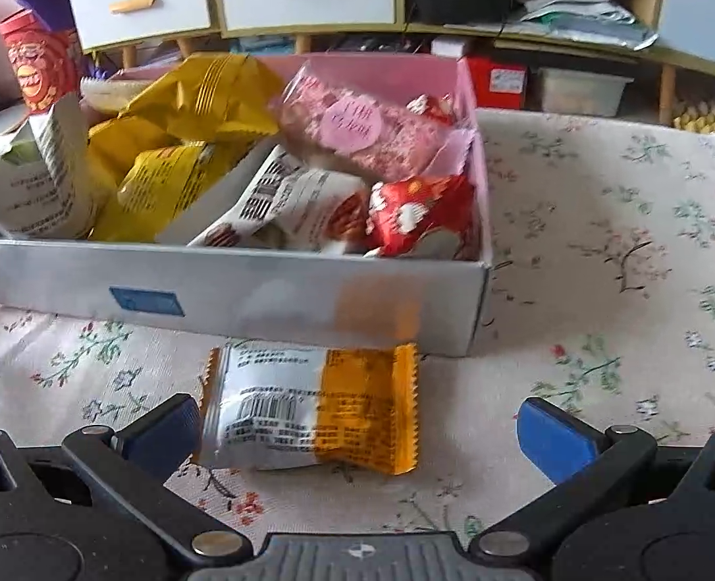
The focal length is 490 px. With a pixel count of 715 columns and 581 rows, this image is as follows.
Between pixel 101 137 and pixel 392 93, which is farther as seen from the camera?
pixel 392 93

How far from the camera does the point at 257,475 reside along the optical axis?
0.494 ft

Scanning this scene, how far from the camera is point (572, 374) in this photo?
173 millimetres

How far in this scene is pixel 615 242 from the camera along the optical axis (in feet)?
0.74

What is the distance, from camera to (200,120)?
0.20 meters

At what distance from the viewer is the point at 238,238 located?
17.5 centimetres

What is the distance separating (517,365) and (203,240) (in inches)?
4.98

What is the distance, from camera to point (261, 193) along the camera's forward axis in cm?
17.8

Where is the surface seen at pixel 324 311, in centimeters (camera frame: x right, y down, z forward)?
(-1.1, 0.7, 17.0)

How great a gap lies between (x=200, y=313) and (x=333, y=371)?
5.7 centimetres

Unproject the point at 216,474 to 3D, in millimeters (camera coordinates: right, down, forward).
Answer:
(-47, 61, 150)

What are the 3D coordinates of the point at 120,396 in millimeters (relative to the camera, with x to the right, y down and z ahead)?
(-92, 41, 172)

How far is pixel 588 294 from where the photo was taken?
202 millimetres

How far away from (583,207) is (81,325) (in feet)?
0.86

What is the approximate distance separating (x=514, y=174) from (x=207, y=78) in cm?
17.5

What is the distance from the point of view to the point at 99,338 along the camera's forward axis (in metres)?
0.19

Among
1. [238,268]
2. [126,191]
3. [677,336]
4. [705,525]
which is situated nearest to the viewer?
[705,525]

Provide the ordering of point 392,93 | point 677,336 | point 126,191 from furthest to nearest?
point 392,93, point 126,191, point 677,336

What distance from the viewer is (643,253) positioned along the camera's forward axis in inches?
8.60

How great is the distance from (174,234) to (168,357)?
4.9 cm

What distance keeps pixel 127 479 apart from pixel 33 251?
0.15 m

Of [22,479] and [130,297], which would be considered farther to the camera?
[130,297]
